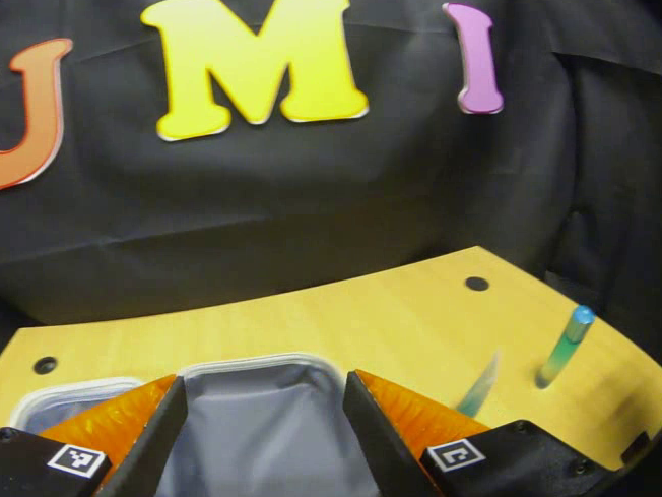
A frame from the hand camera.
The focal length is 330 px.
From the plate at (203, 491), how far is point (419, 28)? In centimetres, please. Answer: There isn't a plate in this view.
What distance separates the table at (270, 330) from the camera? In centimetres, please. Answer: The camera is 49.3 cm from the table at (270, 330).
